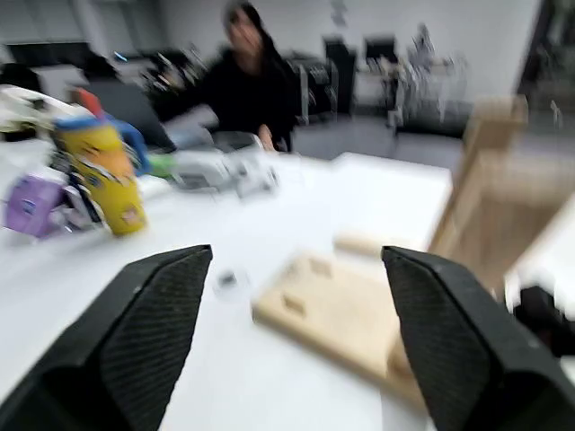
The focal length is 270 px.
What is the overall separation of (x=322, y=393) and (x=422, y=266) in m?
0.247

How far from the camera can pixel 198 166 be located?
2.177 ft

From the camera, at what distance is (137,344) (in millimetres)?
59

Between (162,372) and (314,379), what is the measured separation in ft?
0.805

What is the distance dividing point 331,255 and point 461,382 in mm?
407

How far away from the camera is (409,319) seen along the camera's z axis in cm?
7.9

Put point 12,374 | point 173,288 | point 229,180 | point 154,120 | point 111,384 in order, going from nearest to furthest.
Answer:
point 111,384 < point 173,288 < point 12,374 < point 229,180 < point 154,120

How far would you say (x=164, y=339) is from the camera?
0.069 m

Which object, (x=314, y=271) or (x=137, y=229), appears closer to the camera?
(x=314, y=271)

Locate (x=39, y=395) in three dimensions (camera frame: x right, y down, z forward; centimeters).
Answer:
(-4.1, 2.6, 4.3)

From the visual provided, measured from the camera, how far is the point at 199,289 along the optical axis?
0.302ft

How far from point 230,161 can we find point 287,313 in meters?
0.477

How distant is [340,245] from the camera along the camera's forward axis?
1.602ft

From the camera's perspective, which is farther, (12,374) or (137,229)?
(137,229)

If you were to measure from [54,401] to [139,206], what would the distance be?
1.842ft

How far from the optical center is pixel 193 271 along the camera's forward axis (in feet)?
0.281

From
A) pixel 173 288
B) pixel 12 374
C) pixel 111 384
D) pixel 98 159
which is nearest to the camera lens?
pixel 111 384

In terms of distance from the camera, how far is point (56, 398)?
1.79 inches

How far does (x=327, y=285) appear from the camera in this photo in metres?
0.369

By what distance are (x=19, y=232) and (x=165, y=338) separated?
25.47 inches

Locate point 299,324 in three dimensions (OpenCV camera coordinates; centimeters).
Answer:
(0.7, 10.1, 30.7)

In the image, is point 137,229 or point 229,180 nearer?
point 137,229

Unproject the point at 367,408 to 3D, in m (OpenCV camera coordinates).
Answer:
(0.069, 0.164, 0.258)
